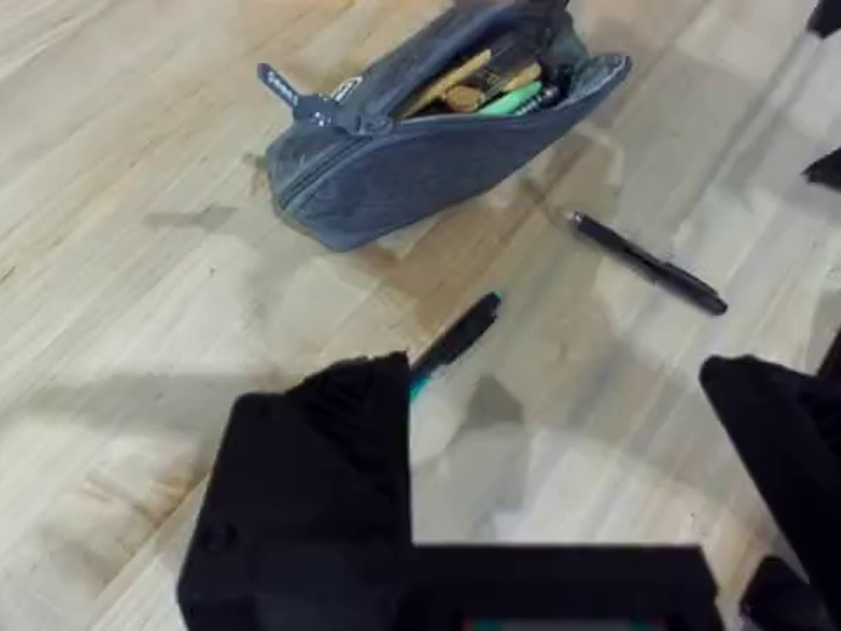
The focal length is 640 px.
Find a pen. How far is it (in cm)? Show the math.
Pixel: (680, 281)
Endpoints: (570, 220), (726, 307)
Apparent size = sqrt((726 - 570)^2 + (307 - 220)^2) = 179 px
Actual size ≈ 13.0 cm
Depth = focal length * actual size / apparent size = 640 * 13.0 / 179 = 46.5 cm
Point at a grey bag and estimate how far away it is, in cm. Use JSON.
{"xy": [368, 169], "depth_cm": 33.0}
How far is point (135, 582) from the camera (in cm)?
32.2
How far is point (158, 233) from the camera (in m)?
0.358
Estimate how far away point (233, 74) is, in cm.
39.0
